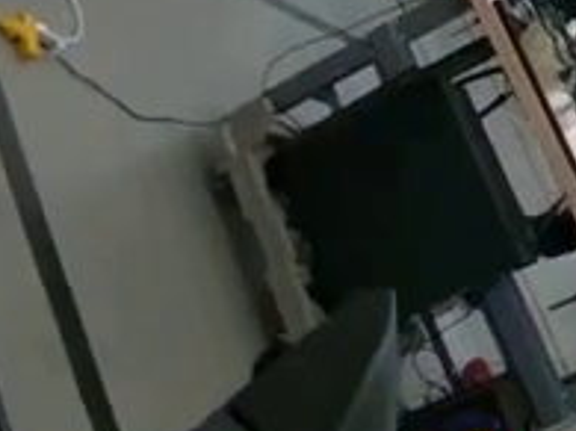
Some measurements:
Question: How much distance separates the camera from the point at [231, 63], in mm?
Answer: 2993 mm.

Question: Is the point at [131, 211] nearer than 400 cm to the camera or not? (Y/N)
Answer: Y.

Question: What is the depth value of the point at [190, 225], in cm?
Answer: 239.6 cm.

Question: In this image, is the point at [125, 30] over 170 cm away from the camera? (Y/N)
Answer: Y.

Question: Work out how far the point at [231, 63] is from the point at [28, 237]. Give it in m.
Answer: 1.258 m.

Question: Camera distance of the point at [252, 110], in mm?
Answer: 2583 mm.

